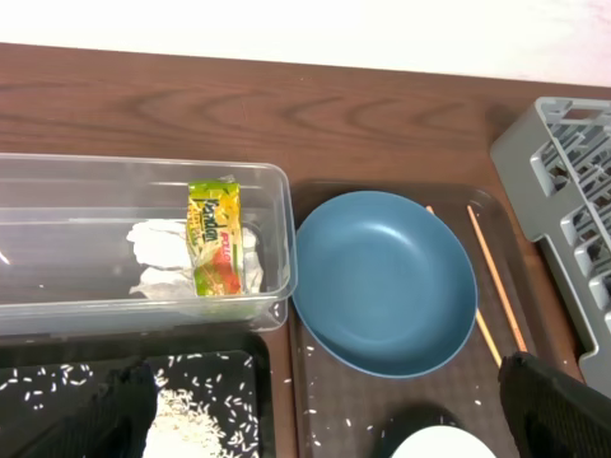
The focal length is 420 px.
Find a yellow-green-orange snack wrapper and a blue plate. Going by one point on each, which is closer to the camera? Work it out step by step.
Yellow-green-orange snack wrapper: at (213, 214), depth ≈ 37.8 cm
Blue plate: at (386, 294), depth ≈ 46.0 cm
Comparison: 37.8 < 46.0
Answer: yellow-green-orange snack wrapper
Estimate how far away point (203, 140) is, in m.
0.51
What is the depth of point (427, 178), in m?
0.56
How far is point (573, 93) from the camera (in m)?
0.74
